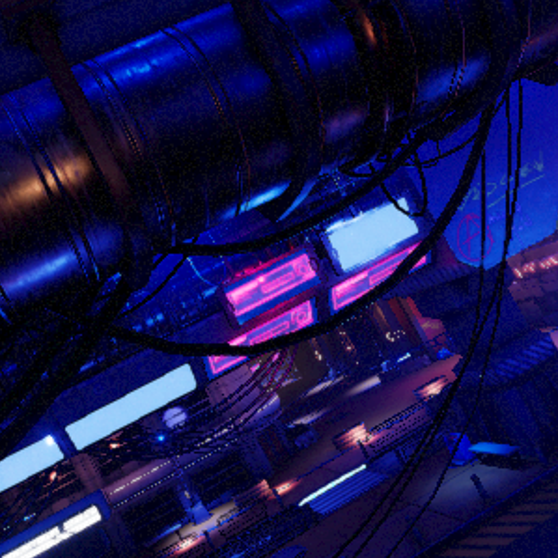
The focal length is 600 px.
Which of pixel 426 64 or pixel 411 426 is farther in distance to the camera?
pixel 411 426

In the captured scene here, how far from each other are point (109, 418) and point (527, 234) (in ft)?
53.4

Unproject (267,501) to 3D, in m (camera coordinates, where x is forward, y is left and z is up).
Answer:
(34.72, 0.89, -13.03)

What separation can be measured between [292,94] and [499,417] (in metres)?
24.0

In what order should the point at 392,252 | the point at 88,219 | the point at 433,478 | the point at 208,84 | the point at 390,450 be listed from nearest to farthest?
the point at 88,219
the point at 208,84
the point at 392,252
the point at 433,478
the point at 390,450

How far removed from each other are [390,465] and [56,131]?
3053 centimetres

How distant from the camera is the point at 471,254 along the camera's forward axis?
22.8 metres

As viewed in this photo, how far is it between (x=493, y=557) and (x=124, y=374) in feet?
41.6

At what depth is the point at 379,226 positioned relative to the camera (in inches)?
862

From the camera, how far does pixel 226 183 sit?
190 inches

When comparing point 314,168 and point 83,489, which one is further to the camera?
point 83,489

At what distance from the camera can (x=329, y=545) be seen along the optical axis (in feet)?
81.3

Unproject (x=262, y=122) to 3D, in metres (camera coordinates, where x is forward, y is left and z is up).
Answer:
(4.73, 0.17, 1.20)

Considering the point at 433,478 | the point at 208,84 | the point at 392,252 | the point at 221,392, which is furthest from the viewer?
the point at 221,392

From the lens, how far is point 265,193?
5246 mm

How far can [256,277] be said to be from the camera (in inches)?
794

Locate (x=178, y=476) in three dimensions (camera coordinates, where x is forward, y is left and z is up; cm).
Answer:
(3723, 665, -1275)

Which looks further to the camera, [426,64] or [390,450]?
[390,450]

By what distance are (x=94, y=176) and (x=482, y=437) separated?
87.1 ft

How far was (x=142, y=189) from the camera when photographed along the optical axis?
4413 millimetres

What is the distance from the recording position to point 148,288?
20129 millimetres

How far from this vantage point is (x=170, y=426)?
38885mm

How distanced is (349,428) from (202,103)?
3679 cm
